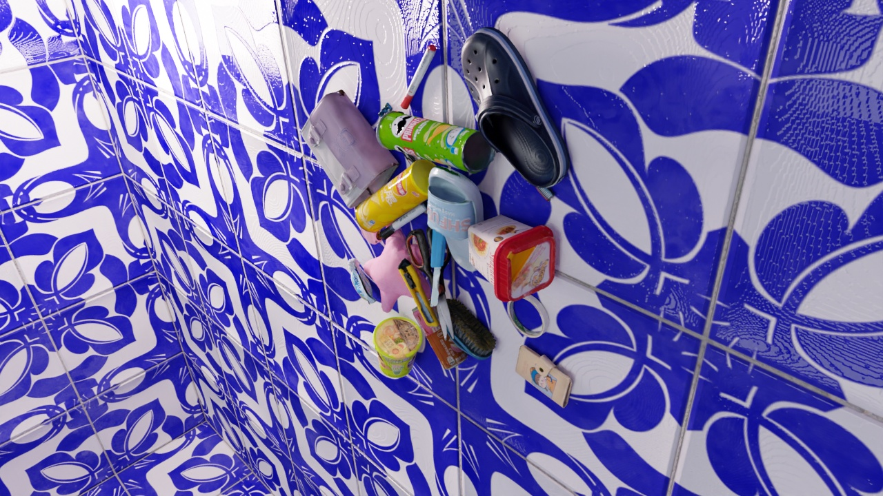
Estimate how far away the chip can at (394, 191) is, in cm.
121.5
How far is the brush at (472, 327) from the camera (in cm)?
126.6
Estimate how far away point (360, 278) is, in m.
1.413
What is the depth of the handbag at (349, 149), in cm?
127.6
